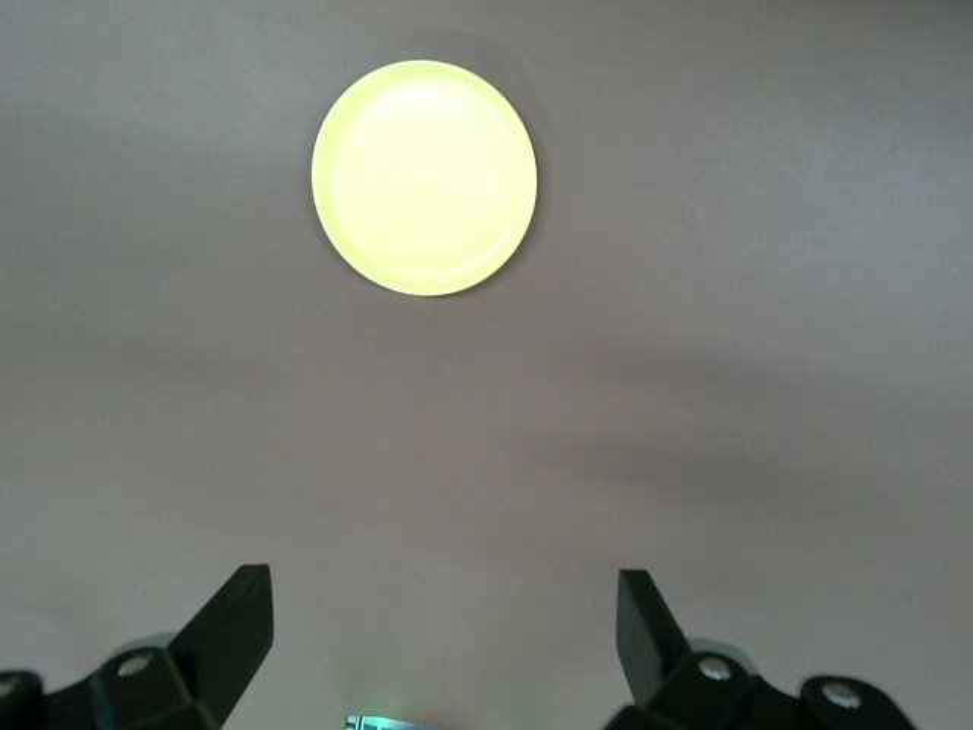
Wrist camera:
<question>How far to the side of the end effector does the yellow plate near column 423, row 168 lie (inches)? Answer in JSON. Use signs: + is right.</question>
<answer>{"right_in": -1.6}</answer>
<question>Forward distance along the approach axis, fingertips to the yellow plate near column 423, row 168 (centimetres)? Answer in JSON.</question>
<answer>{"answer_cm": 35.1}</answer>
